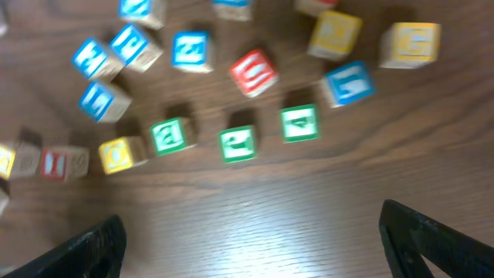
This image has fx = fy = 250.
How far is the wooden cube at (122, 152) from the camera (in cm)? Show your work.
Actual size ≈ 3.1 cm
Opposite edges: (118, 138), (127, 168)
Size in pixels = √((127 − 118)² + (168 − 138)²) = 31 px
Distance = focal length × actual size ÷ size in pixels = 250 × 3.1 ÷ 31 = 25.0 cm
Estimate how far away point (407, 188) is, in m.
0.236
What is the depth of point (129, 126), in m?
0.276
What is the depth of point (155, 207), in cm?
27.6
